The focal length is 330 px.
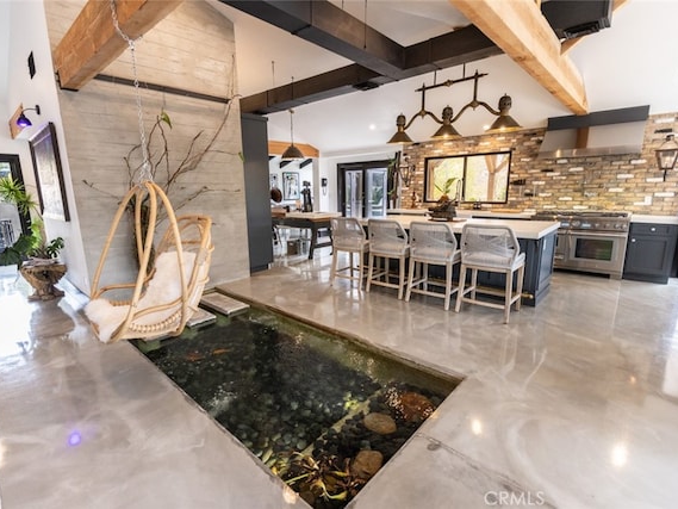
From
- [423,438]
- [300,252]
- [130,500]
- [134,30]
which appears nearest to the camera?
[130,500]

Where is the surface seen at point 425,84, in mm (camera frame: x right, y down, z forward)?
(1502, -2970, 5868)

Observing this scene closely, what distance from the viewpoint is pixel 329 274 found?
5263mm

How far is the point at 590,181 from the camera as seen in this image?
5582mm

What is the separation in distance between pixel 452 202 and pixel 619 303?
7.27 feet

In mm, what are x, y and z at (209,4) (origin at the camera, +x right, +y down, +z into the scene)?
(-1646, -3155, 4155)

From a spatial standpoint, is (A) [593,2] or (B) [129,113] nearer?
(A) [593,2]

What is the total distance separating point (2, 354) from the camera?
9.14 ft

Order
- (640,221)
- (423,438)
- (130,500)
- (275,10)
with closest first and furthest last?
1. (130,500)
2. (423,438)
3. (275,10)
4. (640,221)

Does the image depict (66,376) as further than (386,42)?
No

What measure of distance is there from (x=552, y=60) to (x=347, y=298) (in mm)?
3212

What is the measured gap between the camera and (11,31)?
175 inches

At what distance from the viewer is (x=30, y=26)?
362 cm

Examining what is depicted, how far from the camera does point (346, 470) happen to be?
5.73 ft

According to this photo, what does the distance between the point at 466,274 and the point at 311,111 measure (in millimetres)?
5652

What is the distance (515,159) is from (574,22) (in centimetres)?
376

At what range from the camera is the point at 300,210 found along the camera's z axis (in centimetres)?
859

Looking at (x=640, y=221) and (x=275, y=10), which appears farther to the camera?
(x=640, y=221)

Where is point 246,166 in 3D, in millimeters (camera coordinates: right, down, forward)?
(-1458, -1373, 5150)

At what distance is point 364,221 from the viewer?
4.44m

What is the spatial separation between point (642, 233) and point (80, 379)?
6.71 metres

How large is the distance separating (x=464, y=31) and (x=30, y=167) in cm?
748

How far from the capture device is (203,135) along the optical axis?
14.3ft
